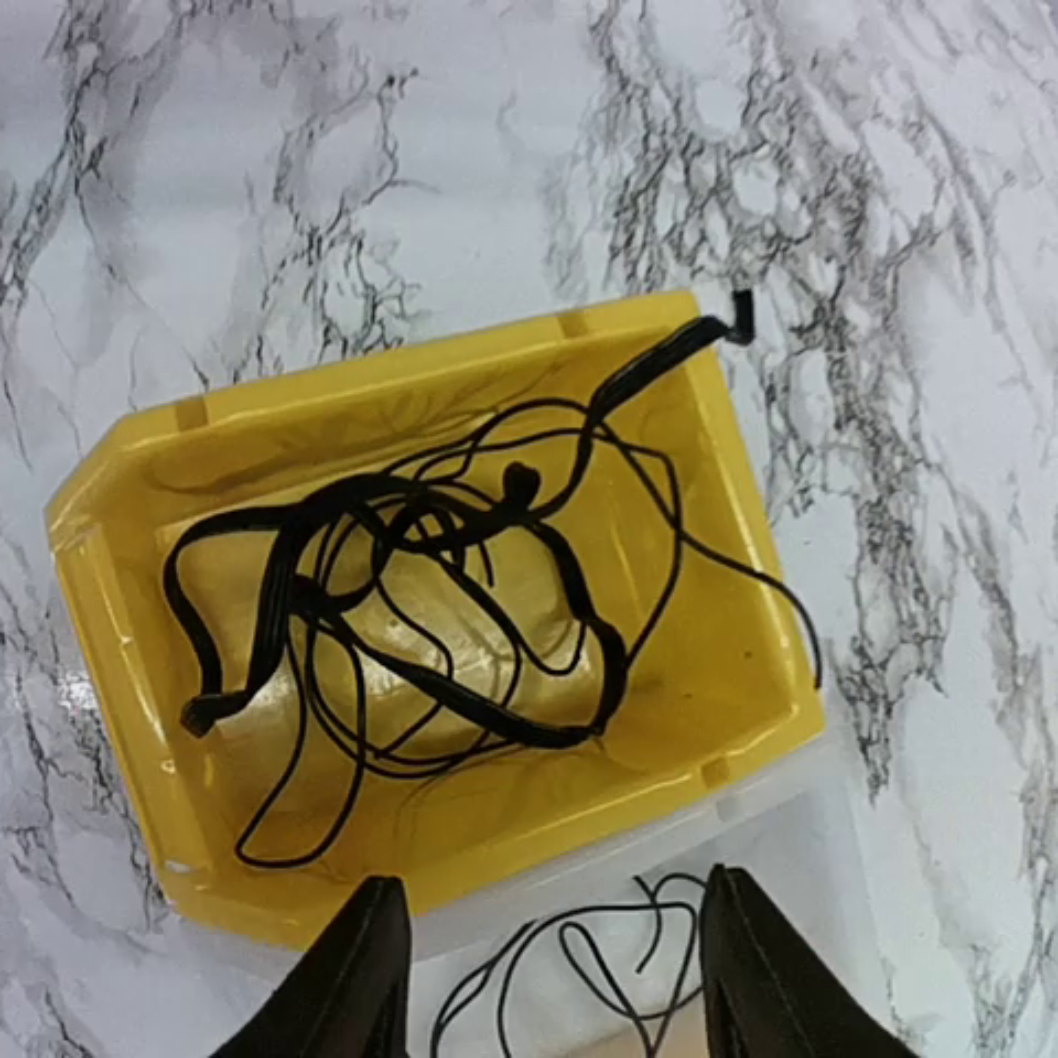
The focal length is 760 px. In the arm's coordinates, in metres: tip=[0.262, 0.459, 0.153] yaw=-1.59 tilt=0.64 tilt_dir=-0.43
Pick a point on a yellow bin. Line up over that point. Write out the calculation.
Yellow bin: at (724, 699)
Going straight down, the gripper lands at: (425, 746)
Offset right in the image ≈ 0.073 m
Offset up in the image ≈ 0.016 m
Image right, in the arm's axes = (cos(yaw), sin(yaw)) = (cos(-1.59), sin(-1.59)) = (-0.019, -1.000)
Image up, in the arm's axes = (-sin(yaw), cos(yaw)) = (1.000, -0.019)
Move = offset right × image right + offset up × image up = 0.073 × (-0.019, -1.000) + 0.016 × (1.000, -0.019) = (0.015, -0.073) m
New position = tip + move = (0.262, 0.459) + (0.015, -0.073) = (0.277, 0.386) m
Length of the move = √(0.015² + (-0.073)²) = 0.075 m
Already lined up (within 0.02 m)? 0.075 ≥ 0.02, so no
